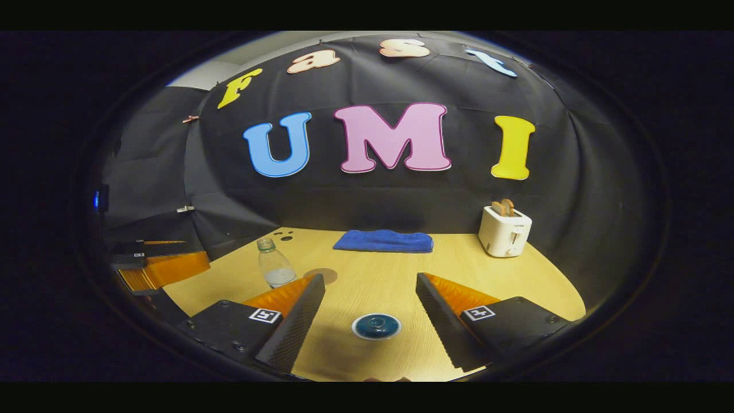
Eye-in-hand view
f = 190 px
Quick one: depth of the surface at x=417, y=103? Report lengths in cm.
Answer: About 53 centimetres.
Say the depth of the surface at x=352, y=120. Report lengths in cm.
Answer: 59 centimetres.
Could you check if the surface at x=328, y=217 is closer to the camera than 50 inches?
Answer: Yes
